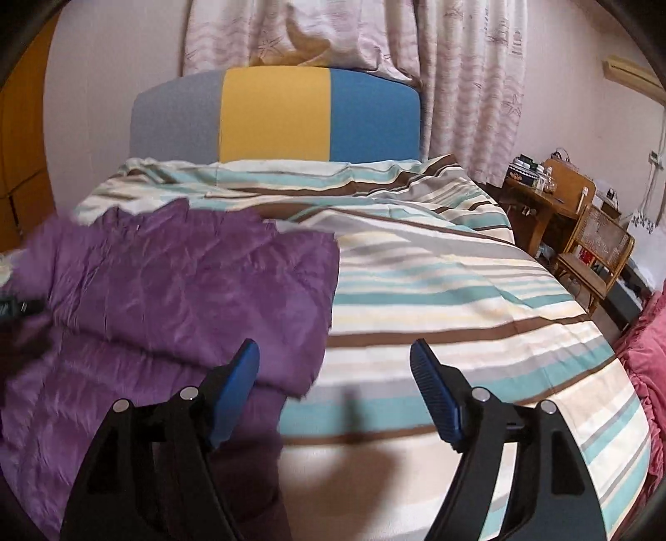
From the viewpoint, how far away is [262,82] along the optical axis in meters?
0.671

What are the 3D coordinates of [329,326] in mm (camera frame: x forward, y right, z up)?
(209, -3, -40)

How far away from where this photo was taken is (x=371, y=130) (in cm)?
82.8

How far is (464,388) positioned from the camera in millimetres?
77

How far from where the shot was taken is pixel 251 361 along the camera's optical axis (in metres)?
0.104

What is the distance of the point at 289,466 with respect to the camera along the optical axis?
4.62 inches

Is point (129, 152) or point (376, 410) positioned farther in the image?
point (129, 152)

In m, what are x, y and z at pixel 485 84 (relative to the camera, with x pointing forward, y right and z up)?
(0.812, 0.740, 0.947)

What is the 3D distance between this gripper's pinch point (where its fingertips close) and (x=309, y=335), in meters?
0.053

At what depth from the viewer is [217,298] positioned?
7.64 inches

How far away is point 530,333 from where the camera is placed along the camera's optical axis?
0.699 ft

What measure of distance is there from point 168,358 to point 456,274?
11.31 inches

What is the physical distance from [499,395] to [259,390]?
184mm

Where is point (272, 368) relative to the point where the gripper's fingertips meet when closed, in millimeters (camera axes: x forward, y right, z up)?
(24, -40, -21)

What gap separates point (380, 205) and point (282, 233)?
12.11 inches

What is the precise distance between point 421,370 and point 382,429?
0.231 feet

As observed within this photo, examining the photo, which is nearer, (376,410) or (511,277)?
(376,410)

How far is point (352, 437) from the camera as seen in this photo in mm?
138

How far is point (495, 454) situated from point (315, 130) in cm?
92.9

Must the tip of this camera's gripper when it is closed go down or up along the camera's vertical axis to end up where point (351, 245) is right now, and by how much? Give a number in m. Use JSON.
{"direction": "up", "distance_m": 0.075}

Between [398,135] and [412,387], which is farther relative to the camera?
[398,135]

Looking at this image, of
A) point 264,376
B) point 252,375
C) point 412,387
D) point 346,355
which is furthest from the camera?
point 346,355

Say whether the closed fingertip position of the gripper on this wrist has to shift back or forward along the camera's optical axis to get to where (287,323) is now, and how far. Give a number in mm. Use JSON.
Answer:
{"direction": "forward", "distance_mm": 54}

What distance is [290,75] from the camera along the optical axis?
69.1 centimetres

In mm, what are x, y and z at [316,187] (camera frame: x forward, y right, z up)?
(786, -54, 292)

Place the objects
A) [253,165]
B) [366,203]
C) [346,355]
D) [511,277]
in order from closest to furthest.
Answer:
[346,355], [511,277], [366,203], [253,165]

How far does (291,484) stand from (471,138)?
4.445 ft
